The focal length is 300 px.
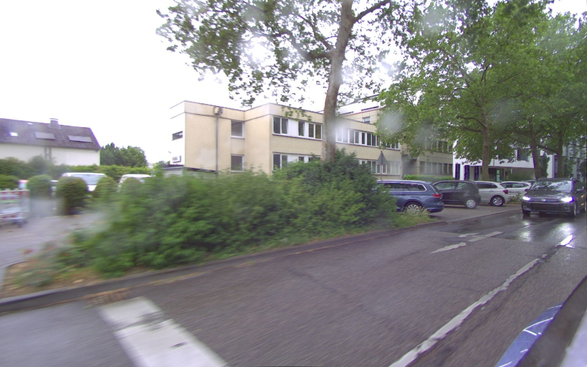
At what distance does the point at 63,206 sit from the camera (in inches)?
463

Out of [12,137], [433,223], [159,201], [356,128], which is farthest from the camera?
[12,137]

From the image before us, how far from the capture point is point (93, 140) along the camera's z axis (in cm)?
4846

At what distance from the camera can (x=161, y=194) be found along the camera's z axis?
5.25 m

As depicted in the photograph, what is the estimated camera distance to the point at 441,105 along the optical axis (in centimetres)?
1971

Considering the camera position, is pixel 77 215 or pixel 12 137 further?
pixel 12 137

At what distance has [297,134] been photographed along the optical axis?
2500 centimetres

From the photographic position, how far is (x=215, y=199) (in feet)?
22.1

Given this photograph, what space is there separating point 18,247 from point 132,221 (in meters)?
3.80

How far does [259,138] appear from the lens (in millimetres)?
24251

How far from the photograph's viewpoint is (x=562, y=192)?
1249 cm

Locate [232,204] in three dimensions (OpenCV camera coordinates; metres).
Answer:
(-1.15, 0.47, 6.18)

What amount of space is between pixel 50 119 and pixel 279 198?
55.7 meters

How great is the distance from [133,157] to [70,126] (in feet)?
78.8

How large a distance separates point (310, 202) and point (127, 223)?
4.37m

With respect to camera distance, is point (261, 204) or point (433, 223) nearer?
point (261, 204)

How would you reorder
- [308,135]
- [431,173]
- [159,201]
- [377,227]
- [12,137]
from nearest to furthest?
[159,201] < [377,227] < [308,135] < [431,173] < [12,137]

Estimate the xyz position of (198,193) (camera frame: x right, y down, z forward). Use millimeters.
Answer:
(-1688, 239, 5645)

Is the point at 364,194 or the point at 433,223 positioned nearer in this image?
the point at 364,194

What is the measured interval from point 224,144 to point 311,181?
16.3m

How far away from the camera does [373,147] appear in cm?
3161

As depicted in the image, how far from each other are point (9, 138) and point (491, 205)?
5460 centimetres

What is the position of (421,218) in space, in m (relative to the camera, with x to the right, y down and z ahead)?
(4.53, 1.28, 10.43)
